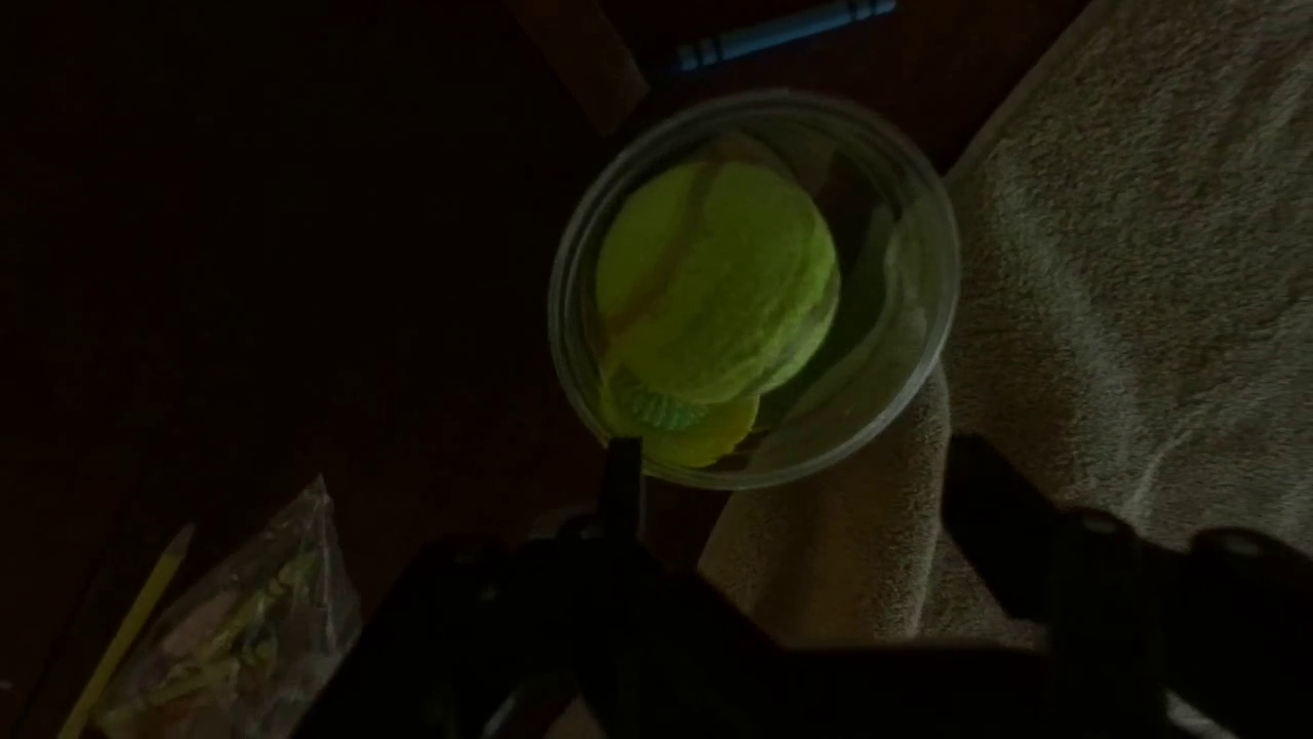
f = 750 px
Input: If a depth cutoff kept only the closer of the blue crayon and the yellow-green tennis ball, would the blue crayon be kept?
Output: no
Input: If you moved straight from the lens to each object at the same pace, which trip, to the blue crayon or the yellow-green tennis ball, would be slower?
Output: the blue crayon
